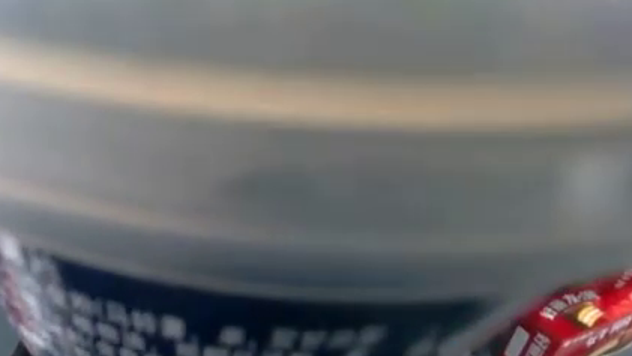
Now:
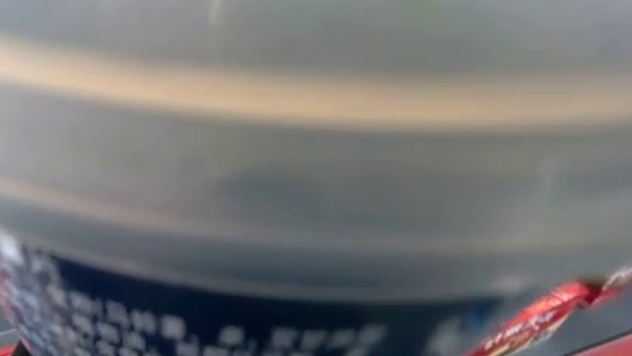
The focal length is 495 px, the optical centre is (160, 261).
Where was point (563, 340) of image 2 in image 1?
out of view
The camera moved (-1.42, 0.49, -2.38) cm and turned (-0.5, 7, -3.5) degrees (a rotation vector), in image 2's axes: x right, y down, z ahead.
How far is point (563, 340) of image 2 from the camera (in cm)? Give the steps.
Same point in image 1: out of view, so can't triangulate
Depth: about 80.1 cm
